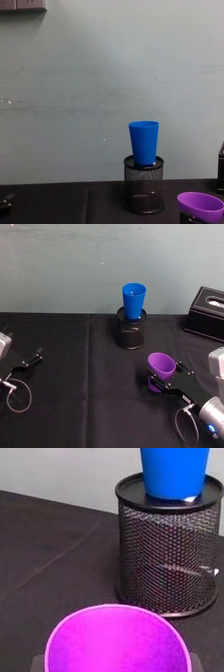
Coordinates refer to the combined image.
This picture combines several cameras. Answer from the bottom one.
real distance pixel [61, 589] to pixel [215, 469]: 44.1 centimetres
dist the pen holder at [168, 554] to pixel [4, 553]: 20.8 centimetres
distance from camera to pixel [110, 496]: 86.2 centimetres
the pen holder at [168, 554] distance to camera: 30.9 centimetres
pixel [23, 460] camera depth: 95.5 centimetres
